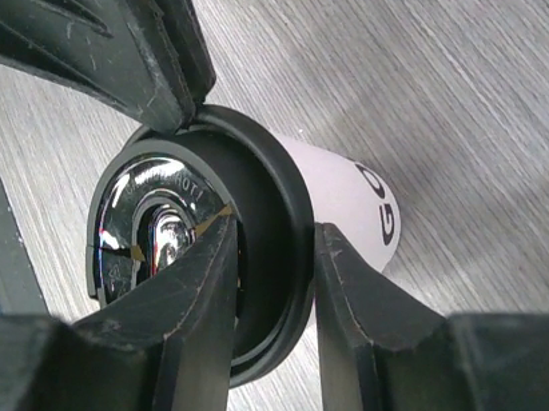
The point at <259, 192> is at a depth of 14.1 centimeters.
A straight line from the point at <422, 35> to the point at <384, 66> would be 2.2 centimeters long.
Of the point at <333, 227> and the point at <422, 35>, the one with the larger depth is the point at <422, 35>.
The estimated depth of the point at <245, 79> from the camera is 29.0 centimeters.
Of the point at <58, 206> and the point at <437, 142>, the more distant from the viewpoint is the point at <58, 206>.
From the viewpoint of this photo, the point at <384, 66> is 24.5 centimeters away.
